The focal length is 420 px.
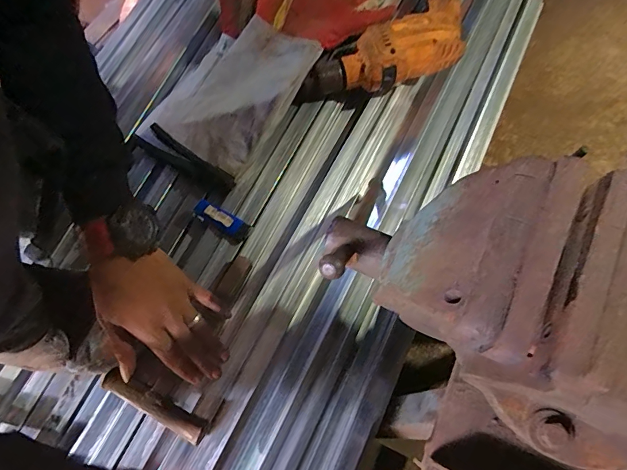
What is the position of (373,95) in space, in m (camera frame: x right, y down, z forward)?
(0.085, -0.199, 0.619)

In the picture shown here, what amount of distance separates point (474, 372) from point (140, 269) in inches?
12.34

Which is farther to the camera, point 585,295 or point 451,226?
point 451,226

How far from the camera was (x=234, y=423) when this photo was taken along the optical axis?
17.36 inches

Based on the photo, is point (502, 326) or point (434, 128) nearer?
point (502, 326)

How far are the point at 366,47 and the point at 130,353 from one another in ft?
1.58

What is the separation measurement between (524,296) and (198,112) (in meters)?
0.54

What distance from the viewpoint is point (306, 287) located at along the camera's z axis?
509 millimetres

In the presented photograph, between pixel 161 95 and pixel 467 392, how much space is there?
0.65 m

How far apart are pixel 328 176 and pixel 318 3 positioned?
0.28m

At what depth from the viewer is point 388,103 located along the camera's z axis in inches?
24.46

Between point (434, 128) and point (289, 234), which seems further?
point (434, 128)

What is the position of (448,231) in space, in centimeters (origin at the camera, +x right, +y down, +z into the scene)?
(8.8, -0.2, 28.2)

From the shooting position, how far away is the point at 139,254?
39.1 centimetres

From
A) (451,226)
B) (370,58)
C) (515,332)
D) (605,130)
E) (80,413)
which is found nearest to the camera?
(515,332)

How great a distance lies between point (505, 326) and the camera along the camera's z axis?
0.23 meters

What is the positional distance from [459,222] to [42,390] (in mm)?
503

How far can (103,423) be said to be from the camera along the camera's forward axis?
17.05 inches

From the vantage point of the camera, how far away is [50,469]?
290mm

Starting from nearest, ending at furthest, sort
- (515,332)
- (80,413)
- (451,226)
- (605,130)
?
(515,332) → (451,226) → (80,413) → (605,130)

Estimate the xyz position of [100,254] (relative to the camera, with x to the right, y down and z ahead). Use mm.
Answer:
(-198, 18, 378)

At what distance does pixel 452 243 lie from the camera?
27.2cm

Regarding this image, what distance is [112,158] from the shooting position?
0.38m
